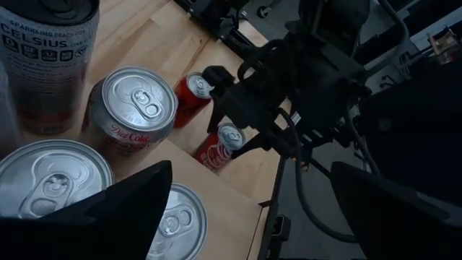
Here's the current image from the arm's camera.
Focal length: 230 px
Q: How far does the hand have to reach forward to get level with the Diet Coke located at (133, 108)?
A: ~0.064m
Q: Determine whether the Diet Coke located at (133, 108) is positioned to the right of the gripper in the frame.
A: no
